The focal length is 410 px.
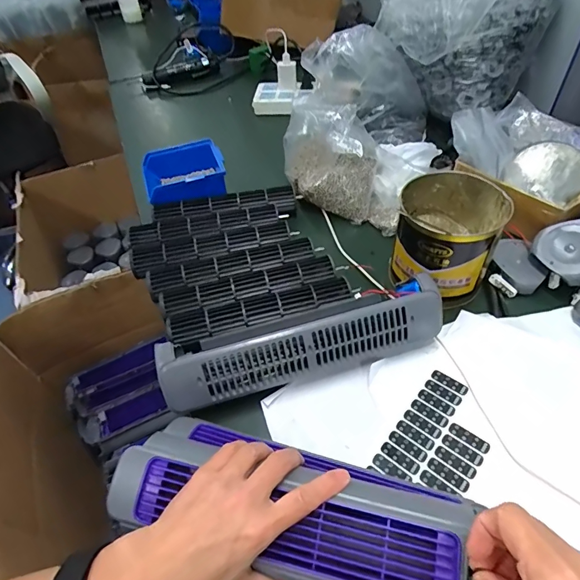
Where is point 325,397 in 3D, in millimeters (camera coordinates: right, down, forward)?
(39, 117, 446)

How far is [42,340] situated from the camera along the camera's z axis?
0.843m

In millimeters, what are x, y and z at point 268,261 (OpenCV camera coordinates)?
(-29, -38, 546)

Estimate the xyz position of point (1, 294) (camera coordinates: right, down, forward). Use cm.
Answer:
(-99.2, 1.4, 141.2)

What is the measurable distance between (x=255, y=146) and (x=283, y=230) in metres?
0.470

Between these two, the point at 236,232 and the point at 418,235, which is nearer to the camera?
the point at 418,235

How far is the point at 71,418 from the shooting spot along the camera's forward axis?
3.234ft

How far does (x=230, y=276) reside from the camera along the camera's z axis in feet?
1.743

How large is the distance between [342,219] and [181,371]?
0.371 m

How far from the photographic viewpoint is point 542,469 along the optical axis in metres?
0.378

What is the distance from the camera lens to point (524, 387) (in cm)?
42.1

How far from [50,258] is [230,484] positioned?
1248mm

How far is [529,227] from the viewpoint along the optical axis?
1.812 ft

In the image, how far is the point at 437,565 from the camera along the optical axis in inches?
11.49

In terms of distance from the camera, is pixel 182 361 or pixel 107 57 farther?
pixel 107 57

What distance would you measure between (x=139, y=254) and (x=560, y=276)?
1.798 ft

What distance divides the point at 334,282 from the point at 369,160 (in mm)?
238

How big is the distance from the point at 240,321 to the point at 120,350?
2.080 feet

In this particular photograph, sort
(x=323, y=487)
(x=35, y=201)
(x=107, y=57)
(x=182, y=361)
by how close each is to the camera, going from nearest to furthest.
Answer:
(x=323, y=487)
(x=182, y=361)
(x=35, y=201)
(x=107, y=57)

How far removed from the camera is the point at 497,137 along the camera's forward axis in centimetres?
59.1

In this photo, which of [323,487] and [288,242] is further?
[288,242]

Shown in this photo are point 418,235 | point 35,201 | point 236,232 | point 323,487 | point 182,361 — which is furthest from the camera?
point 35,201

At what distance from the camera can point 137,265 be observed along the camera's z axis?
0.561 meters
